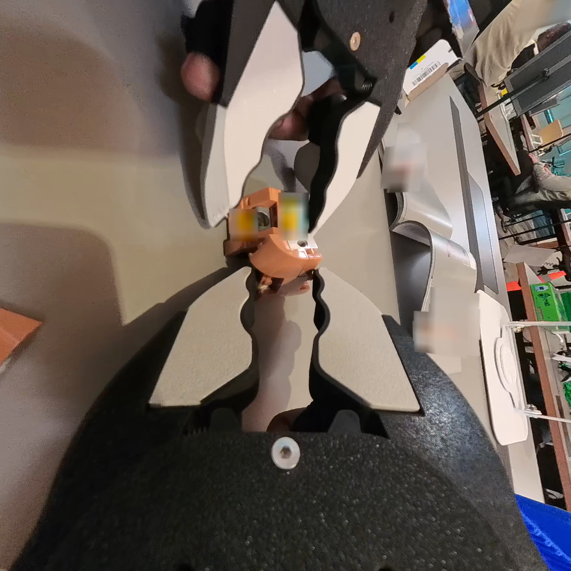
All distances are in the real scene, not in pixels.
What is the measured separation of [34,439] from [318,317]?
116 mm

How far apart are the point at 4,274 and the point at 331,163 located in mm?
164

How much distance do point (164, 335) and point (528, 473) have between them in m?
0.59

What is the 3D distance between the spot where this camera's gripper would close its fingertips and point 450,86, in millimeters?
723

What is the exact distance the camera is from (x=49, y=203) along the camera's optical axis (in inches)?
4.06

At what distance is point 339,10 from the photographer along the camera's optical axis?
0.10m

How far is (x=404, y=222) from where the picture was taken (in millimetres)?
255

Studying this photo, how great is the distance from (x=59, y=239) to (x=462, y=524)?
154mm

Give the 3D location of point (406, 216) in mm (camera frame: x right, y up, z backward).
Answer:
(134, 77, -267)

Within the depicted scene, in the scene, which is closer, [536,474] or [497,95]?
[536,474]

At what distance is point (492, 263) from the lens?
48.6 cm

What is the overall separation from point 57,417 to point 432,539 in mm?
124

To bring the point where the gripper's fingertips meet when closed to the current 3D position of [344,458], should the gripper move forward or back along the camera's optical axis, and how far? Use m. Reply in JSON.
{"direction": "back", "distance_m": 0.095}

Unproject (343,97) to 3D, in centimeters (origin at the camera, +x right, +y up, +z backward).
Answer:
(3.5, 11.3, -14.5)

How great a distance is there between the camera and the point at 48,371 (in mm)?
93

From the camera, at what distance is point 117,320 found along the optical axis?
109 mm

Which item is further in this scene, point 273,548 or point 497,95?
point 497,95

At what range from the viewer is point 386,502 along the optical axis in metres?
0.04

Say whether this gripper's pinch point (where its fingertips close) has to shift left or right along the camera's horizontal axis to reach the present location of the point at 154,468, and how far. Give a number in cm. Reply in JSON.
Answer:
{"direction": "left", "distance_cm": 2.6}

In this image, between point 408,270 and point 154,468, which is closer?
point 154,468

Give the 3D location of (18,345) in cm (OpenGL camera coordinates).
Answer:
(-9.1, -2.1, -8.2)

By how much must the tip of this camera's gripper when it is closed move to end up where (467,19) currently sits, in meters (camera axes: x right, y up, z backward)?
(0.313, 0.450, -0.268)

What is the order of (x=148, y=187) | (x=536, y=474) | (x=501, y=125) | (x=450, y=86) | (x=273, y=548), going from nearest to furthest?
(x=273, y=548) < (x=148, y=187) < (x=536, y=474) < (x=450, y=86) < (x=501, y=125)

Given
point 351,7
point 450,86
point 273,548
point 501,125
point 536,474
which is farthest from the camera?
point 501,125

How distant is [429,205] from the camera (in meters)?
0.31

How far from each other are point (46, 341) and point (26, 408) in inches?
0.95

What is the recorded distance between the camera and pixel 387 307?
238 millimetres
